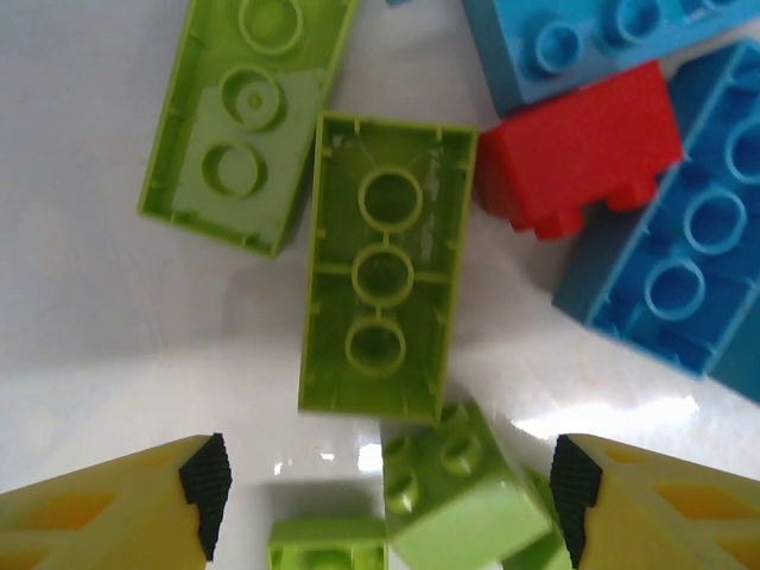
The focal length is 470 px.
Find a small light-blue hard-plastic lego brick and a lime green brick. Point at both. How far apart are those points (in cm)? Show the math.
Small light-blue hard-plastic lego brick: pixel (663, 276), depth: about 10.4 cm
Lime green brick: pixel (466, 510), depth: about 9.9 cm
Offset in the image plane: about 6.7 cm
Depth offset = 10.4 - 9.9 = 0.5 cm
Distance = sqrt(offset in the image plane^2 + depth offset^2) = sqrt(6.7^2 + 0.5^2) = 6.7 cm
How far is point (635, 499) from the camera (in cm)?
6.4
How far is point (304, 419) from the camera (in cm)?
12.7
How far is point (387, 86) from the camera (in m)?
0.110
